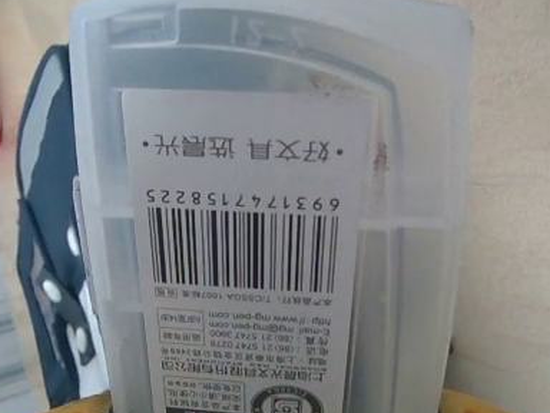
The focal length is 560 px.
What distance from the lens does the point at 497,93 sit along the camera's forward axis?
0.189 metres

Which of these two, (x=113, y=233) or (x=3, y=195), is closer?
(x=113, y=233)

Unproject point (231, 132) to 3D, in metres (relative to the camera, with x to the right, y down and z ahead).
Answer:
(-0.005, -0.008, 0.065)

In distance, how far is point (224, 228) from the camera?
67mm

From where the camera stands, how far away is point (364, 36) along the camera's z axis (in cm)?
6.3

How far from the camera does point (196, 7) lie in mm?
64

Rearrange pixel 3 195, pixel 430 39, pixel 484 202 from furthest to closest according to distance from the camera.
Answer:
pixel 3 195 → pixel 484 202 → pixel 430 39

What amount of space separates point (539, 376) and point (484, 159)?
7.9 centimetres

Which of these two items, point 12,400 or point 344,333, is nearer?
point 344,333

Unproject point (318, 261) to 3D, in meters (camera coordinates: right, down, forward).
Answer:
(0.005, 0.007, 0.068)

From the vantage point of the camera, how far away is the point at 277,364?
72mm

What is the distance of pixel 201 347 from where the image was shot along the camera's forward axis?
7.2 cm

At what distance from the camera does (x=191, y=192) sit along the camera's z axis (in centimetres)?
6.7

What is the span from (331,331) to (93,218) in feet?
0.108

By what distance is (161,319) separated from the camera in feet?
0.235

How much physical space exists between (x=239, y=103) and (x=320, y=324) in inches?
1.14

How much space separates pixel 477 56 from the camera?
192 millimetres

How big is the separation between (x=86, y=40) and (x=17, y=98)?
22.00 inches

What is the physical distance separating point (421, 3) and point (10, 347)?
890 mm

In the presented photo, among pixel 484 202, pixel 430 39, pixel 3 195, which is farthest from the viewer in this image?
pixel 3 195

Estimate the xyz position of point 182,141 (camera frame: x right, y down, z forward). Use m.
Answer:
(-0.011, -0.008, 0.065)

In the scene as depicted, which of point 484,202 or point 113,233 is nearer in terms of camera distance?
point 113,233

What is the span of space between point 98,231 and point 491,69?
0.160 meters
